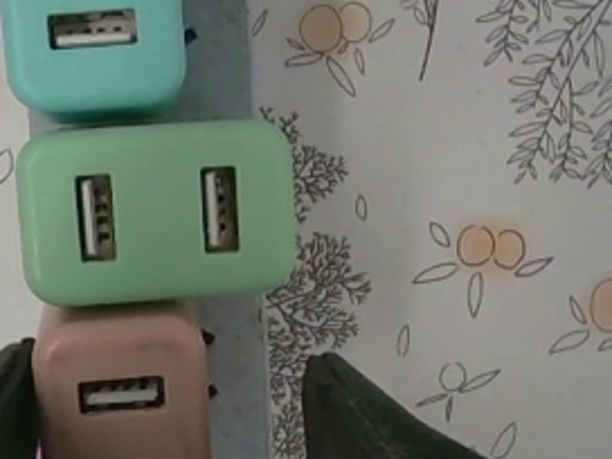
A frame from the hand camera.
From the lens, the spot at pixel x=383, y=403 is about 0.119 meters away.
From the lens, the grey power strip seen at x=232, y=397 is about 0.177 meters away.
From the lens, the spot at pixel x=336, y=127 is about 0.205 meters away.
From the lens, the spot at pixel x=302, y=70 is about 0.202 meters away.
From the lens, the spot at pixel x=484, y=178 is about 0.213 meters away.
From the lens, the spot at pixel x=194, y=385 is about 0.130 meters away.
